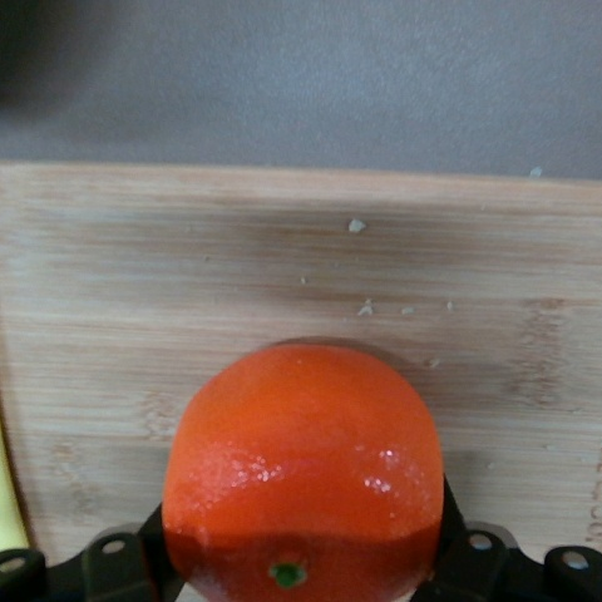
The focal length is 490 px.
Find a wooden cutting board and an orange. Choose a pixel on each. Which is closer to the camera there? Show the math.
Wooden cutting board: at (553, 312), depth ≈ 14.8 cm
Orange: at (305, 482), depth ≈ 10.5 cm
Depths: 10.5 < 14.8
Closer: orange
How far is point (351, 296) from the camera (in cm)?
14.9
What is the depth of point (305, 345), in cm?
14.3
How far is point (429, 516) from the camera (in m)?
0.115
